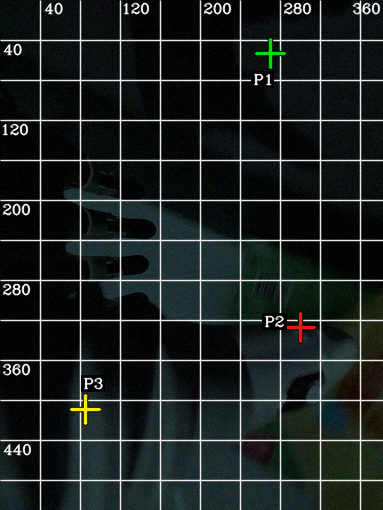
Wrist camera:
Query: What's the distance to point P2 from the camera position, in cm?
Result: 9.1
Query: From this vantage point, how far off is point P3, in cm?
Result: 4.2
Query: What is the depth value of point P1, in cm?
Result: 15.0
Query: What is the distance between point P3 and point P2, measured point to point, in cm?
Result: 7.3
